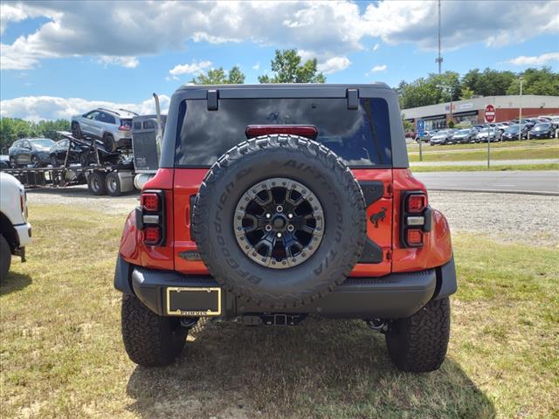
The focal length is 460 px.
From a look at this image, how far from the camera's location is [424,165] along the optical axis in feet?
85.1

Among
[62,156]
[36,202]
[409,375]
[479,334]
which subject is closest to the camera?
[409,375]

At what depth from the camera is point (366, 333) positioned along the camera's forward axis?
3801mm

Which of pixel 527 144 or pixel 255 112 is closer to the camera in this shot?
pixel 255 112

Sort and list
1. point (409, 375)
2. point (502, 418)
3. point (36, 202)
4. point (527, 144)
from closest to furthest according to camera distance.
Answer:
1. point (502, 418)
2. point (409, 375)
3. point (36, 202)
4. point (527, 144)

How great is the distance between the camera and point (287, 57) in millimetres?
41219

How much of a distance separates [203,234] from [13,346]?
7.44 ft

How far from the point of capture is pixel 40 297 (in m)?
4.73

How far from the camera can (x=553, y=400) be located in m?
2.72

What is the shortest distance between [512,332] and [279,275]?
238 cm

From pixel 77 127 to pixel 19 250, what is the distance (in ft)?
45.3

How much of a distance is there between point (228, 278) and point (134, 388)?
120 centimetres

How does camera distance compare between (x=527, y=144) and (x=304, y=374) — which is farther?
(x=527, y=144)

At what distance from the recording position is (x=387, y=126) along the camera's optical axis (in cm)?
279

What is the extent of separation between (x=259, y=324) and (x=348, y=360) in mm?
907

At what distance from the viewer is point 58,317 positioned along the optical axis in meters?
4.16

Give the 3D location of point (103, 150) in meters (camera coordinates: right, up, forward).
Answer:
(-6.76, 2.26, 17.52)

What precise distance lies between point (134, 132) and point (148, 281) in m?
13.7

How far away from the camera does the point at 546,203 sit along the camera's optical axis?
1050cm

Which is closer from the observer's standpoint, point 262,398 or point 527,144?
point 262,398

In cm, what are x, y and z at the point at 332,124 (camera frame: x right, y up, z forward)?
(33, 53, 284)

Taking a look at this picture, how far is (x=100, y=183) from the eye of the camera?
17.3m

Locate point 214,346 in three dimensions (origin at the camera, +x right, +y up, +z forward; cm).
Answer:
(-51, -108, 359)
